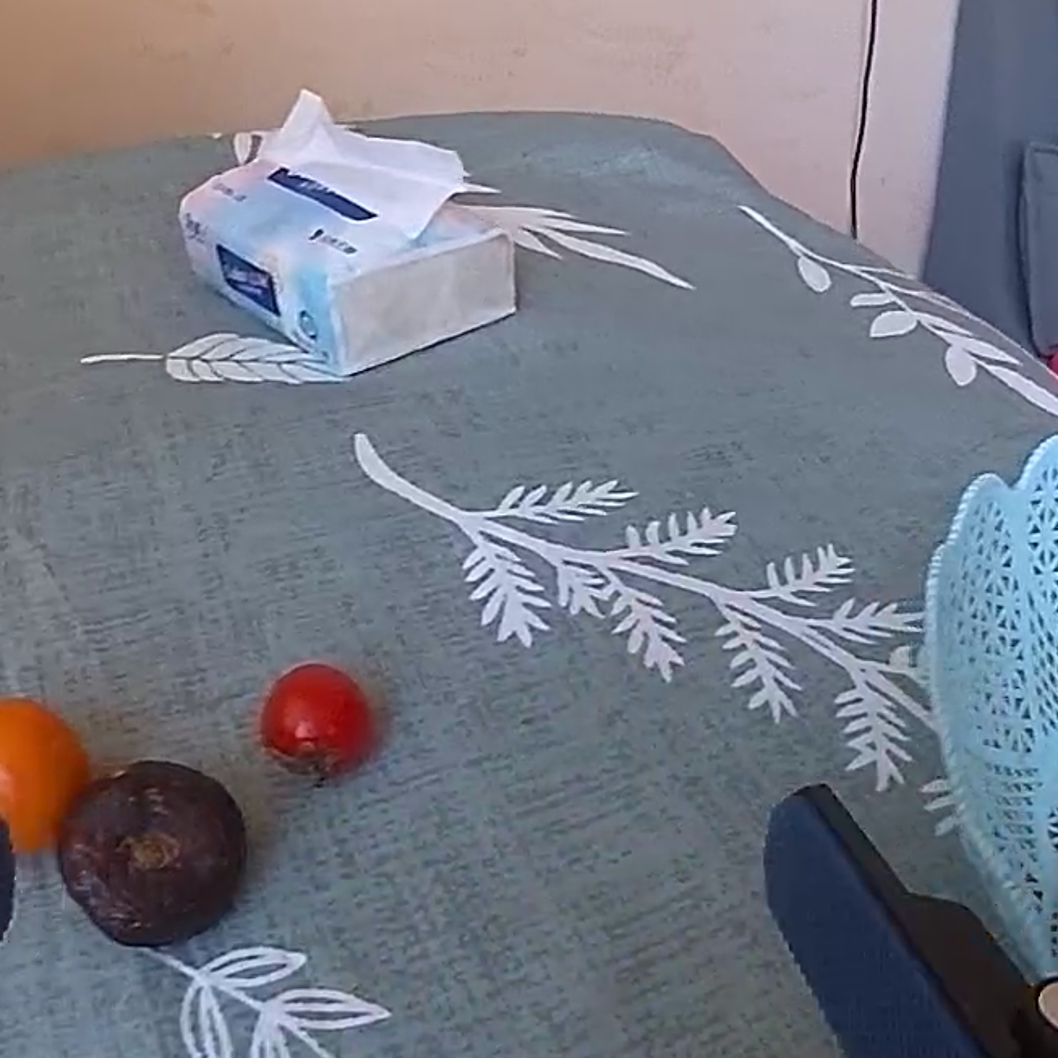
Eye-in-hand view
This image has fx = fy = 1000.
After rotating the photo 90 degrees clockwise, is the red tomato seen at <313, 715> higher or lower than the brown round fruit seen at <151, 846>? lower
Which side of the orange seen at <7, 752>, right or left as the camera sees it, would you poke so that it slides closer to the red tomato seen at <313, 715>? left
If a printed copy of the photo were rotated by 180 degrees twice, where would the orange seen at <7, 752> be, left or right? left
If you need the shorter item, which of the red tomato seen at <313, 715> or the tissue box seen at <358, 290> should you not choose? the tissue box
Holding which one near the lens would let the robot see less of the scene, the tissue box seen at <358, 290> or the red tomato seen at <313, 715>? the tissue box
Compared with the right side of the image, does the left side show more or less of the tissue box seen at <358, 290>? more
